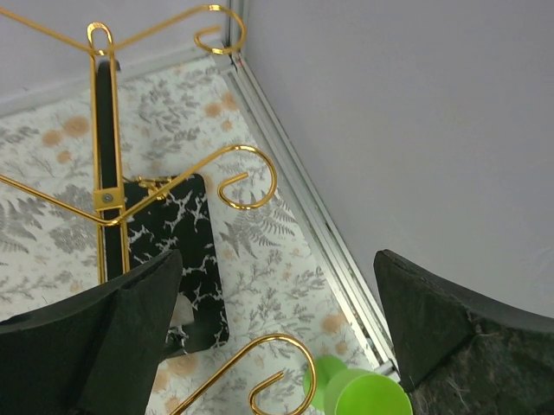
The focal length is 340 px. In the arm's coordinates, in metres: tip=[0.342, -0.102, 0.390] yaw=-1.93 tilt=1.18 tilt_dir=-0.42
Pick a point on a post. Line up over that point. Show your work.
Post: pixel (105, 173)
Going straight down, the gripper lands at: (242, 298)
Gap right in the image ≈ -0.115 m
Gap up in the image ≈ 0.073 m
Image right, in the arm's axes = (cos(yaw), sin(yaw)) = (cos(-1.93), sin(-1.93)) = (-0.352, -0.936)
Image up, in the arm's axes = (-sin(yaw), cos(yaw)) = (0.936, -0.352)
Move = gap right × image right + gap up × image up = -0.115 × (-0.352, -0.936) + 0.073 × (0.936, -0.352) = (0.109, 0.082) m
New position = tip + move = (0.342, -0.102) + (0.109, 0.082) = (0.451, -0.020) m
Length of the move = √(0.109² + 0.082²) = 0.136 m
Already lined up (within 0.02 m)? 0.136 ≥ 0.02, so no
